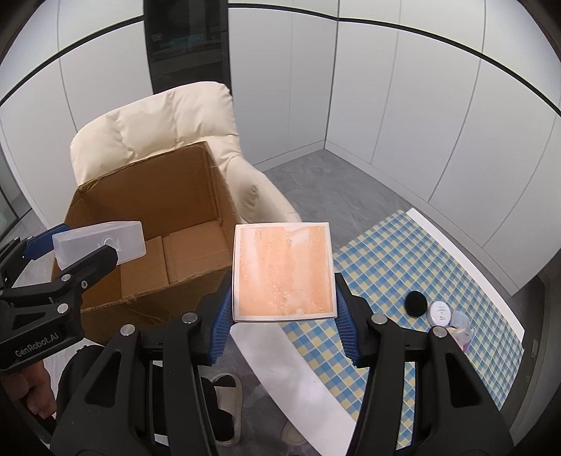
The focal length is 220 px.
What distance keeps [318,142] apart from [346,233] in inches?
32.69

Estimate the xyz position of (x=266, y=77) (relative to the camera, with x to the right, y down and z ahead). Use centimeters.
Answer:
(-8.2, -76.1, 95.6)

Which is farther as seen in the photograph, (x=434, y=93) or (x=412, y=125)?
(x=412, y=125)

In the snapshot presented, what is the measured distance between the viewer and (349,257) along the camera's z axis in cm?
41.4

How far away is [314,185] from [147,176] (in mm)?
1068

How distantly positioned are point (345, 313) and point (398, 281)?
0.364 m

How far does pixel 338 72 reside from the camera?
115.5cm

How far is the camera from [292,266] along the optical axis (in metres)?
0.103

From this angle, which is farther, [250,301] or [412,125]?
[412,125]

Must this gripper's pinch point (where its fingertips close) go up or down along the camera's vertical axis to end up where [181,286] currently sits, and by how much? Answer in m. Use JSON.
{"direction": "down", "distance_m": 0.028}

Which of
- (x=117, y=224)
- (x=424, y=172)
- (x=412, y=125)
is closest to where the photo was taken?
(x=117, y=224)

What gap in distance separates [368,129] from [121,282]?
57.28 inches

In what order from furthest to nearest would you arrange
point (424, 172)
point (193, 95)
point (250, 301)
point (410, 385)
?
point (424, 172) → point (193, 95) → point (410, 385) → point (250, 301)

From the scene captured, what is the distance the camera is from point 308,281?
101 millimetres

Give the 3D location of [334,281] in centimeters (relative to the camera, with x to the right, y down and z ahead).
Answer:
(2.6, 3.0, 10.1)

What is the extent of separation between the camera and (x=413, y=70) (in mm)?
765

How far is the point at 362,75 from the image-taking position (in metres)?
1.035

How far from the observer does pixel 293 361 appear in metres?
0.281

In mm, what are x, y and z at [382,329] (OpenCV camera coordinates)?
(37, 40, 66)

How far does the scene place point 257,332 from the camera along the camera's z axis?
31.5 centimetres

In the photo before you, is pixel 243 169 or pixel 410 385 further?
pixel 243 169

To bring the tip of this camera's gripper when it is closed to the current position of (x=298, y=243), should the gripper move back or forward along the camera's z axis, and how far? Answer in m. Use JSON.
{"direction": "back", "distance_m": 0.021}

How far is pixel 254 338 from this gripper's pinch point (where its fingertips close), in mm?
237

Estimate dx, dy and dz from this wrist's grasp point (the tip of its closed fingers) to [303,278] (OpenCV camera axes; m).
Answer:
(0.009, -0.009, -0.028)

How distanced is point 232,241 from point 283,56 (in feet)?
3.472

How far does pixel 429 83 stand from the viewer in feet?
2.426

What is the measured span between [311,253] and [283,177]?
128.8 centimetres
